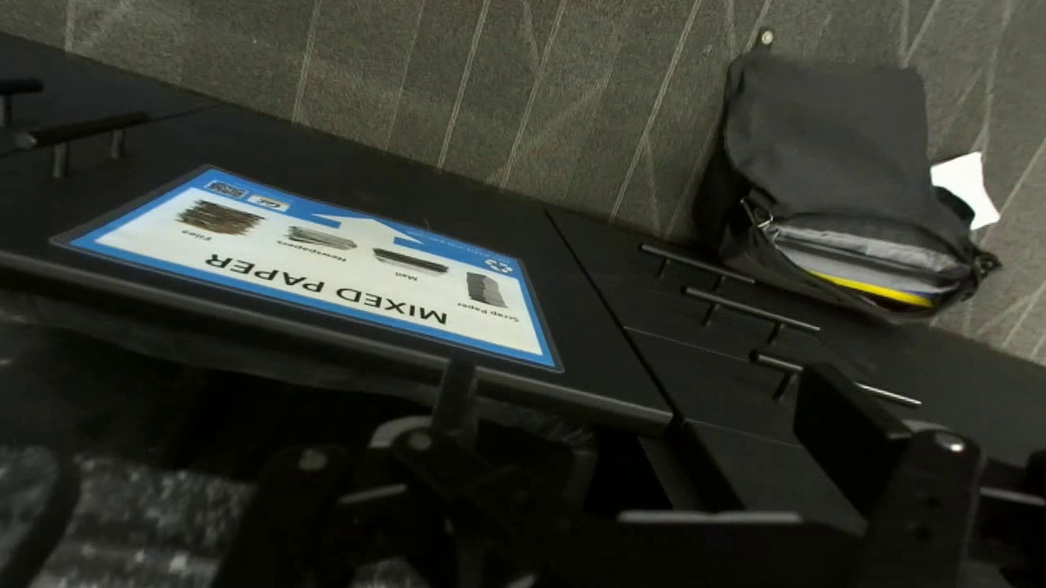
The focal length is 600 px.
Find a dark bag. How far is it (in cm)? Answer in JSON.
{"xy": [825, 147], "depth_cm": 95.1}
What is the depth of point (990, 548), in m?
0.115
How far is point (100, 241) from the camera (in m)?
0.327
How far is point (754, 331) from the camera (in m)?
0.616
